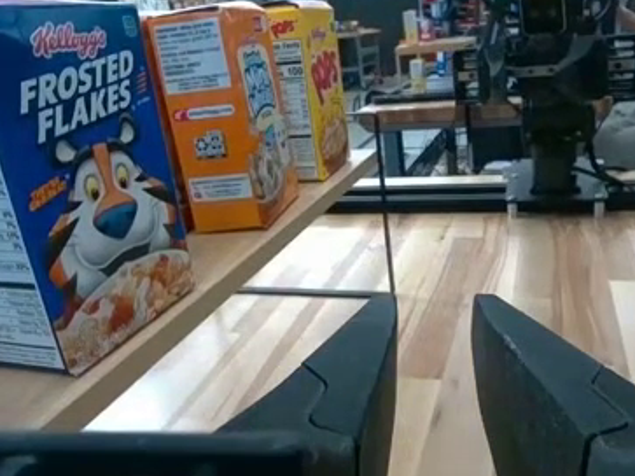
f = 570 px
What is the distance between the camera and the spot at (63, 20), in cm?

approximately 20.0cm

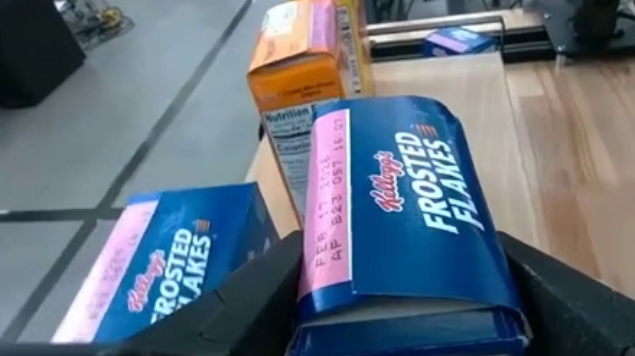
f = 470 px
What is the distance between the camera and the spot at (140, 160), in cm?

approximately 229.6cm

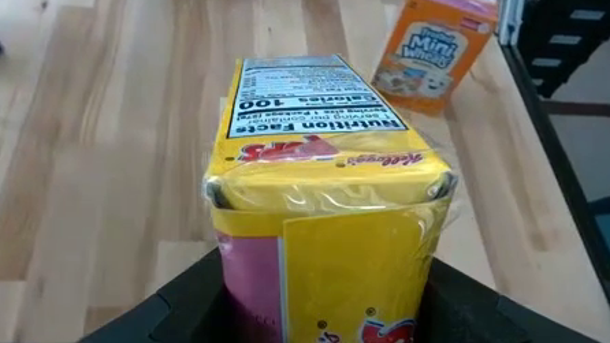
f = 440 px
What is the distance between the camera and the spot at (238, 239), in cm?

approximately 7.4cm

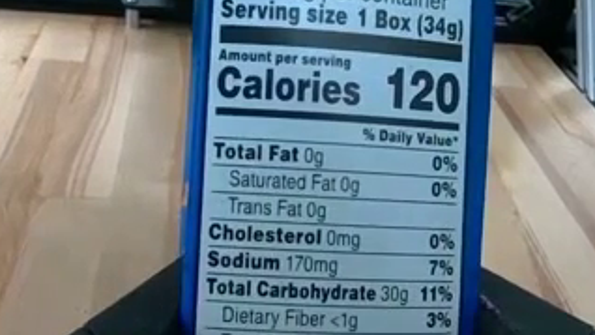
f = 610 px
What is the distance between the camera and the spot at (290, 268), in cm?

approximately 8.0cm

